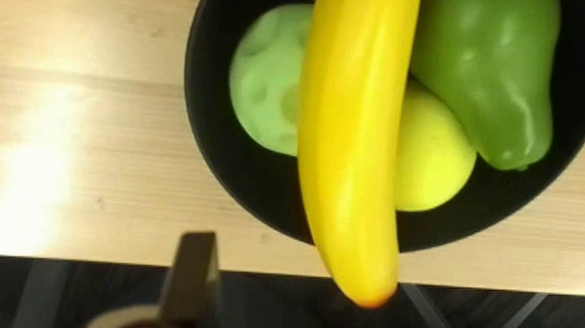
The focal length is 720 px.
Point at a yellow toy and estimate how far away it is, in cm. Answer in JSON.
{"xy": [433, 154], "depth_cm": 29.9}
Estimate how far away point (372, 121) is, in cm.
24.0
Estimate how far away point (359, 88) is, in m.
0.236
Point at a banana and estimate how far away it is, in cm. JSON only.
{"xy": [356, 107], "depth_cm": 23.7}
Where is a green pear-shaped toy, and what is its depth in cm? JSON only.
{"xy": [489, 40], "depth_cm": 26.7}
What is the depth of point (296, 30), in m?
0.280
